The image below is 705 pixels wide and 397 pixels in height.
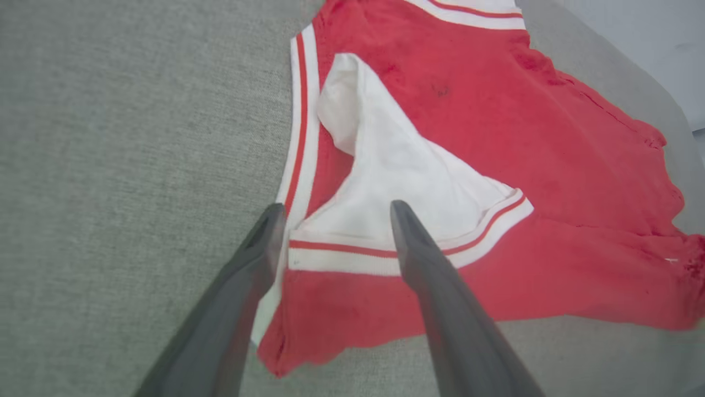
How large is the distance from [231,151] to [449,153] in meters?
0.12

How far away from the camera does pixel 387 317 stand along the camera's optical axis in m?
0.14

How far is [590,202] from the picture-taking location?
0.23 m

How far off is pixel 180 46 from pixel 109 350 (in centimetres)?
14.2

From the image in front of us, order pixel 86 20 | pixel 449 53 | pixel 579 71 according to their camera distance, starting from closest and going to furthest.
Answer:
pixel 86 20, pixel 449 53, pixel 579 71

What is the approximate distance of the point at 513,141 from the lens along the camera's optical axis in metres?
0.21

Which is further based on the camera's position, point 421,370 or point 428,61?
point 428,61

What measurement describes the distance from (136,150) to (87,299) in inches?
2.54

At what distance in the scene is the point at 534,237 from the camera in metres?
0.20

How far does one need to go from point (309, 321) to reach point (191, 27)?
16.2 centimetres

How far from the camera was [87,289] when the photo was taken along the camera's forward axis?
0.343 feet

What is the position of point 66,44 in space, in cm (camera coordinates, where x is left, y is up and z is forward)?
(13.2, 6.7, 11.8)

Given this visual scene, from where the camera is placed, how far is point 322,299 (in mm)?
133

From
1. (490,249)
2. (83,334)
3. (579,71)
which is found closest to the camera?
(83,334)

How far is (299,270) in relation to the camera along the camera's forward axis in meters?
0.13

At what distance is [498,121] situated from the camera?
211 mm

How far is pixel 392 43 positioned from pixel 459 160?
89 millimetres

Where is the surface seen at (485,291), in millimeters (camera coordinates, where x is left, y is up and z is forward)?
(-87, -67, 173)

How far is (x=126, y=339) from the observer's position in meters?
0.11

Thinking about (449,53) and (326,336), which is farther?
(449,53)

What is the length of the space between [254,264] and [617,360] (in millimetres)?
324

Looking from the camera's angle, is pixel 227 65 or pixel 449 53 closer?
pixel 227 65

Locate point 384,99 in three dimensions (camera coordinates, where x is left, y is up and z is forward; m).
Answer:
(-0.015, 0.042, 0.128)
